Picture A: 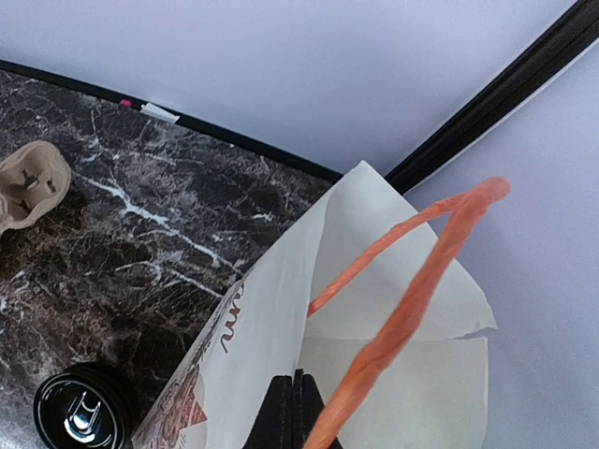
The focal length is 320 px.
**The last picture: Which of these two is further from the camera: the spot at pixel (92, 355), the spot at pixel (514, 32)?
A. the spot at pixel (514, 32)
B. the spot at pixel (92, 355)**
B

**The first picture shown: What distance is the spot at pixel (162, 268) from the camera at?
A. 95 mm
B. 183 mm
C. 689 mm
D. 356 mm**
D

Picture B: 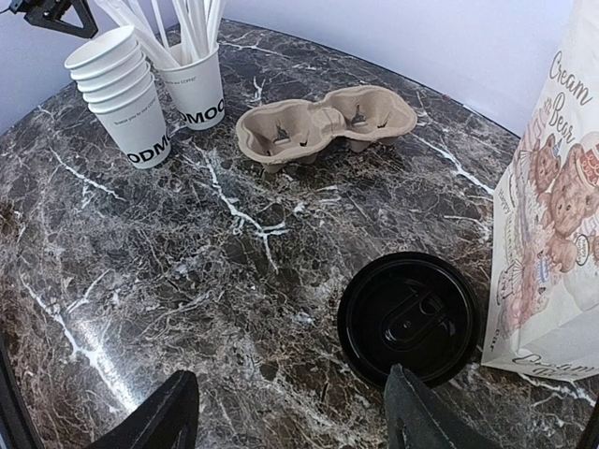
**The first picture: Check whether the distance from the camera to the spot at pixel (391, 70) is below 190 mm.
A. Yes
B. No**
B

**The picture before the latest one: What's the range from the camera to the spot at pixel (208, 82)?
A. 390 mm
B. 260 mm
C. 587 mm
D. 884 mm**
A

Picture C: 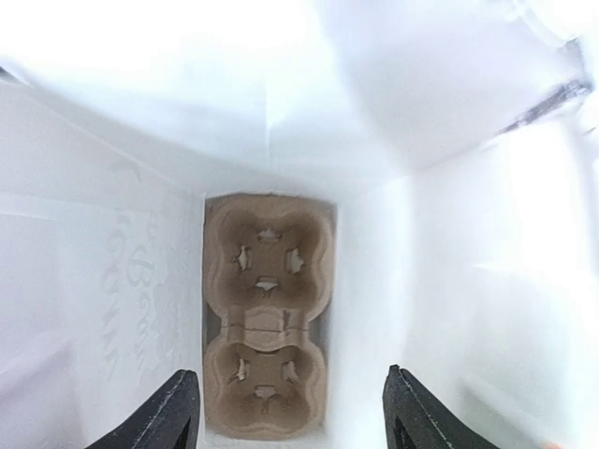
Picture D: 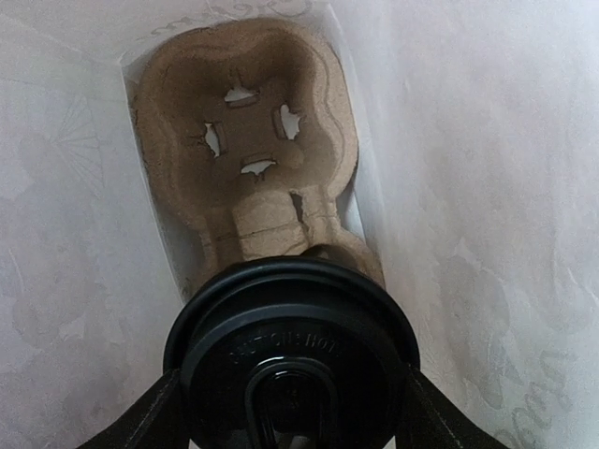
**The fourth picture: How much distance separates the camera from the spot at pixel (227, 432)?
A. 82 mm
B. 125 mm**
A

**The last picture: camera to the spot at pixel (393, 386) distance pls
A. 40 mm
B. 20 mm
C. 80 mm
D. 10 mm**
C

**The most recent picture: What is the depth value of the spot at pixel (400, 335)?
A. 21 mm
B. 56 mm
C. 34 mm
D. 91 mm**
D

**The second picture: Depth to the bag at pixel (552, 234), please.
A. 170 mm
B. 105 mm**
A

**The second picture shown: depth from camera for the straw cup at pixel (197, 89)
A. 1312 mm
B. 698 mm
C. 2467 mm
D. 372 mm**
D

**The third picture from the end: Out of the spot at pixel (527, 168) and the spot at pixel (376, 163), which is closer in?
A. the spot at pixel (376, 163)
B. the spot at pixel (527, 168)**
B

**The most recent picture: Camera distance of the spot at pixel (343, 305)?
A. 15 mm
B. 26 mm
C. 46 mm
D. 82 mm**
D

